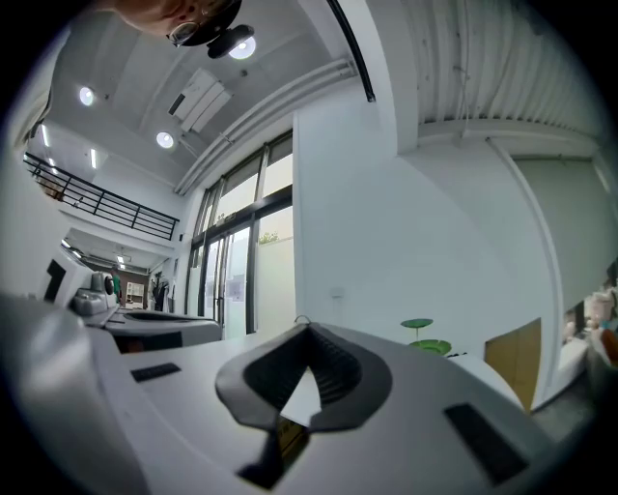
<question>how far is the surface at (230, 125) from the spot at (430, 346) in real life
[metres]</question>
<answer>Taking depth into account, the spot at (430, 346) and the surface at (230, 125) are 5.04 m apart.</answer>
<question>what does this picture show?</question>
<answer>A wide fisheye shot of a bright, high-ceilinged room, with a dark gripper in front and tall windows behind it.</answer>
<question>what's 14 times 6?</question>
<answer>14 times 6 is 84.</answer>
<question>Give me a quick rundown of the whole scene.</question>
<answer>It's a fisheye view of a tall indoor space with pale walls, ceiling lights and large dark-framed windows. A grey surface with dark gripper parts fills the foreground, and there are green leaf-like discs to the right. An upper level with a railing is visible on the left.</answer>
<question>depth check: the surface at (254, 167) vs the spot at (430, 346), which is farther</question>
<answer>When the surface at (254, 167) and the spot at (430, 346) are compared by camera distance, the farther is the surface at (254, 167).</answer>
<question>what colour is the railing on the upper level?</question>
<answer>The railing is black.</answer>
